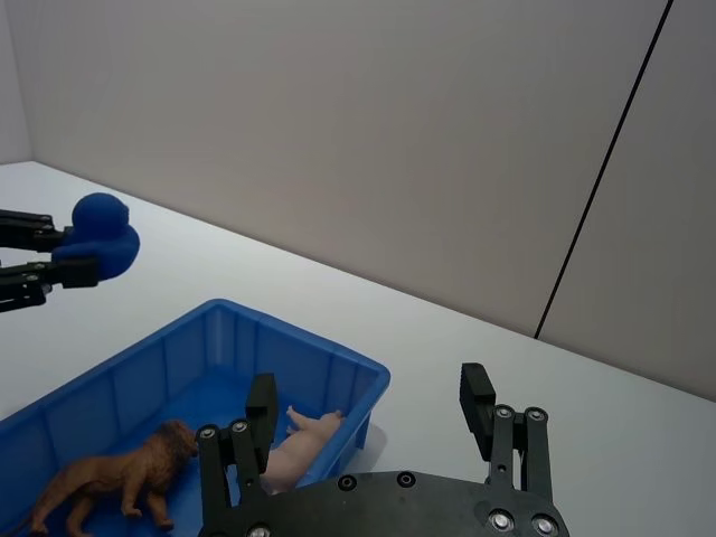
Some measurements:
Point column 446, row 492 lies at roughly 10.9 centimeters from the camera.
In this image, the depth of point column 593, row 122 is roughly 44.6 centimeters.
Relative to the camera, point column 258, row 102 sits at a depth of 61.6 centimeters.
